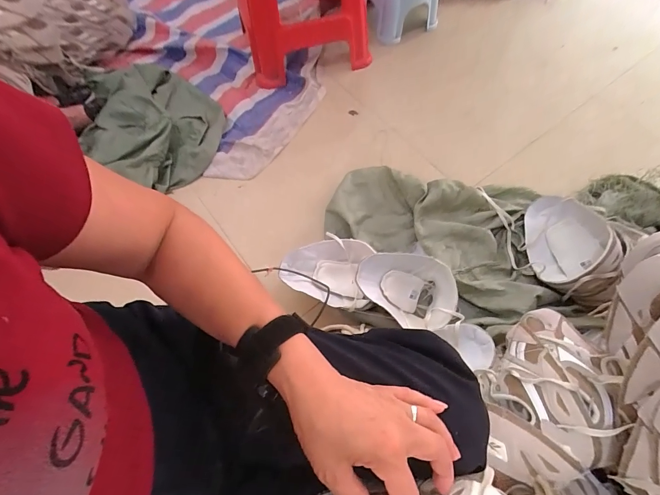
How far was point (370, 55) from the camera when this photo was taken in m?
1.003

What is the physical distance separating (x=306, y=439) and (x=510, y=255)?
2.347 feet

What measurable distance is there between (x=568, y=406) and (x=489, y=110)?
1140 millimetres

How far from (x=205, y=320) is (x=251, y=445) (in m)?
0.123

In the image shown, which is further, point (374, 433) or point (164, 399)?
point (164, 399)

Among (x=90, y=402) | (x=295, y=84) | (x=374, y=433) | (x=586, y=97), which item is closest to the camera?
(x=90, y=402)

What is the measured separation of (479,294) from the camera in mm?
713

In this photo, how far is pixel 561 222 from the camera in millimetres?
746

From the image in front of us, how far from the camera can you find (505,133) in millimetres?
1231

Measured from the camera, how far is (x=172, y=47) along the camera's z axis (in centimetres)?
103.1

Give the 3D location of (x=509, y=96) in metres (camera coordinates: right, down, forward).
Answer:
(0.676, -0.566, 1.226)

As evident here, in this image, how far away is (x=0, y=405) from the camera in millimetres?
142

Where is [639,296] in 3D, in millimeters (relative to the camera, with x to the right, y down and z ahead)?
(359, 57, 372)

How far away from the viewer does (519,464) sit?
0.380 meters

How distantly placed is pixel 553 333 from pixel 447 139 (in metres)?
0.983

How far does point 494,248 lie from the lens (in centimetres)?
77.2

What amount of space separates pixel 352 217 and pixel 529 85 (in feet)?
3.123

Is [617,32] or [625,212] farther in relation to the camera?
[617,32]

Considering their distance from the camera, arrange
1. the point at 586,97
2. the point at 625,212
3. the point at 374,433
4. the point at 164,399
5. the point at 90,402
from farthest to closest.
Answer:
the point at 586,97
the point at 625,212
the point at 164,399
the point at 374,433
the point at 90,402

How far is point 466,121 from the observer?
1270 mm

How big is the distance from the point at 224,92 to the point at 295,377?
3.158ft

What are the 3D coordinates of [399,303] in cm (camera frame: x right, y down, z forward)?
(15.4, 12.3, 72.5)

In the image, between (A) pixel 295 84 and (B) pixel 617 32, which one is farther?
(B) pixel 617 32
